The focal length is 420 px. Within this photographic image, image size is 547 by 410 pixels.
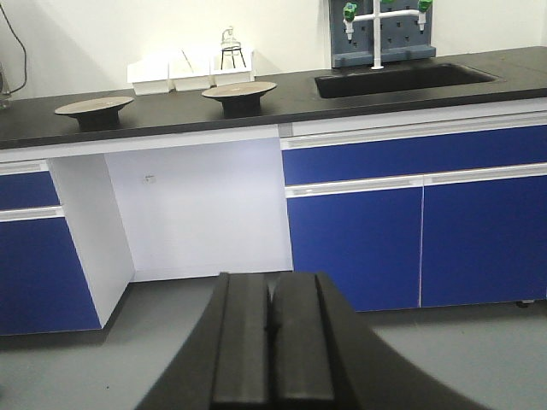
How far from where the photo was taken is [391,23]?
1.692 m

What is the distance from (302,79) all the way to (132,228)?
89.0 centimetres

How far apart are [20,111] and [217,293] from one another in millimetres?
1776

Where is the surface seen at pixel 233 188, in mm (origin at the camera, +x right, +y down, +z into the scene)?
(-149, -14, 1619)

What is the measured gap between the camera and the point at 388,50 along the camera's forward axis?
1697mm

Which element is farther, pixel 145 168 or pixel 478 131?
pixel 145 168

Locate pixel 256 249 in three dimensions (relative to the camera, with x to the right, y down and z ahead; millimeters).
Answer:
(-65, 237, 1727)

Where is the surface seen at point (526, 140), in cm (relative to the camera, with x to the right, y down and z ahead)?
(68.5, -14.0, 115.0)

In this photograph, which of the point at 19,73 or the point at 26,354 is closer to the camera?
the point at 26,354

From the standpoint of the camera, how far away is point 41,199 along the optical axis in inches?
49.68

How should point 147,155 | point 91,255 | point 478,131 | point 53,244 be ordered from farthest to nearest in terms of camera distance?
point 147,155, point 91,255, point 53,244, point 478,131

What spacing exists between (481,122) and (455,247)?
14.95 inches

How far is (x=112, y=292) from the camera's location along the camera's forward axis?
1564 mm

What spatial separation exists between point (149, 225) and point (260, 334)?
168.3cm

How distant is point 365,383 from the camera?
6.8 centimetres

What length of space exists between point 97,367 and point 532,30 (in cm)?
208.4

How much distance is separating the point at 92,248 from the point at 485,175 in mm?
1252

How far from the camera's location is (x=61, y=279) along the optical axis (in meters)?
1.377

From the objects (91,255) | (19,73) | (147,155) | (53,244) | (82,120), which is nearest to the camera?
(82,120)

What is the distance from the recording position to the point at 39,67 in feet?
6.005

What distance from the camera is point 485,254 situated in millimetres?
1285

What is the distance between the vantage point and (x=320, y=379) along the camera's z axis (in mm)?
78

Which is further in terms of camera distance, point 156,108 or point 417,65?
point 417,65
